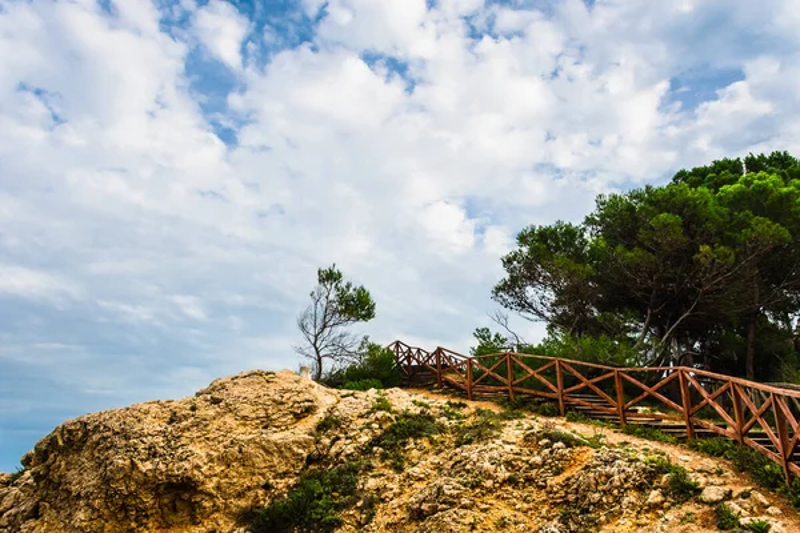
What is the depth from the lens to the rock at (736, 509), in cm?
676.4
